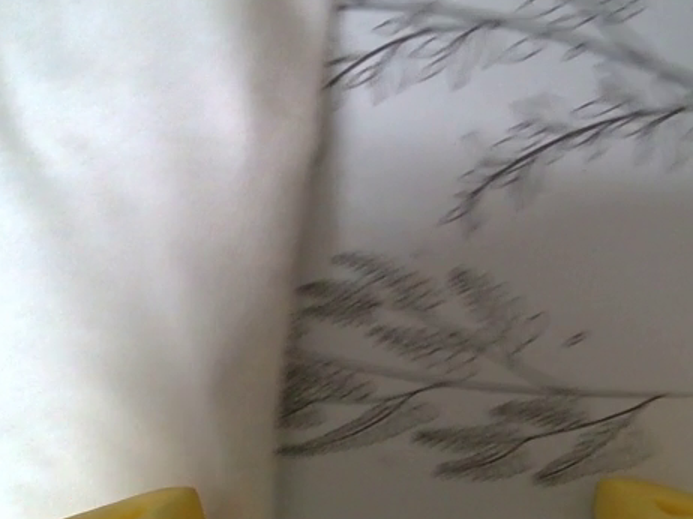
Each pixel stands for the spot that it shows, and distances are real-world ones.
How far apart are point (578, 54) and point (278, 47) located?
4.4 centimetres

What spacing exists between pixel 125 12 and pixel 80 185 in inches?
1.10

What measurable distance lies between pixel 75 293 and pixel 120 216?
15 millimetres

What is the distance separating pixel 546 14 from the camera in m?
0.083

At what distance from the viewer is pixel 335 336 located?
0.094 m

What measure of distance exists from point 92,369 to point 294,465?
38 mm

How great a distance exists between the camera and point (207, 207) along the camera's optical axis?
9.4cm

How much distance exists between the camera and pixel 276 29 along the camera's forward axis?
0.091m

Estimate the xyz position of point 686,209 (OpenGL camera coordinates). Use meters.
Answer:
(0.049, 0.007, -0.082)

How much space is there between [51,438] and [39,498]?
0.040 ft

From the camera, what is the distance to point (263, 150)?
9.3 cm

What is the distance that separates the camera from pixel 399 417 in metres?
0.093

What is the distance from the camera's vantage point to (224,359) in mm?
96

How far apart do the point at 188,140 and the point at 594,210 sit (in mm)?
63

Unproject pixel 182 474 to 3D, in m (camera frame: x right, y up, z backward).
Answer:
(-0.028, -0.037, -0.100)

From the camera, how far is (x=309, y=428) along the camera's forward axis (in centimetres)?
9.6

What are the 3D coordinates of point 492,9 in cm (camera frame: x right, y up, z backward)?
(2.1, 3.6, -8.5)

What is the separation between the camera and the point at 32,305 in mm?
102
